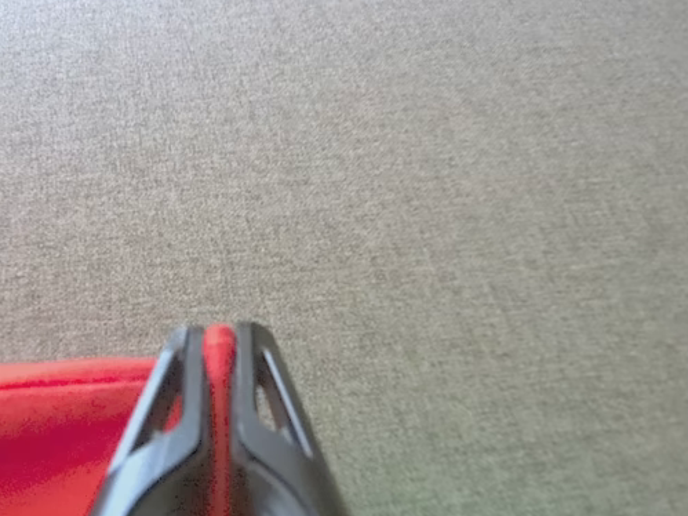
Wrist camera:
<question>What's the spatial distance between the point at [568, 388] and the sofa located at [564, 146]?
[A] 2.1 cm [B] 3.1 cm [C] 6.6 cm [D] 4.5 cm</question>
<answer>[C]</answer>
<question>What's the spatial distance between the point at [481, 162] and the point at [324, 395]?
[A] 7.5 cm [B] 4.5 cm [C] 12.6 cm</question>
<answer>[A]</answer>
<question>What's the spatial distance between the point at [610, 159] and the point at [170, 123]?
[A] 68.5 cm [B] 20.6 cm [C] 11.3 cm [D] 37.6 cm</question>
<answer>[C]</answer>
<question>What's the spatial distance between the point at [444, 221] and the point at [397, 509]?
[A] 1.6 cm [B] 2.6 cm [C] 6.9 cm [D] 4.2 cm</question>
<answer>[C]</answer>
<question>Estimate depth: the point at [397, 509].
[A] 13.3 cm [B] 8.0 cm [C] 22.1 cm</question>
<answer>[A]</answer>
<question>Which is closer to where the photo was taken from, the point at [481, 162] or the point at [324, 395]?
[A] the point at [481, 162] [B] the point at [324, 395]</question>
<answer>[B]</answer>
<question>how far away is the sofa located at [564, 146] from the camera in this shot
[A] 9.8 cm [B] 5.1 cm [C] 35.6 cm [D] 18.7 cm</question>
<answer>[D]</answer>
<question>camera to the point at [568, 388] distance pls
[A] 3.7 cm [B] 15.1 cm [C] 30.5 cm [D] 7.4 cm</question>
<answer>[B]</answer>
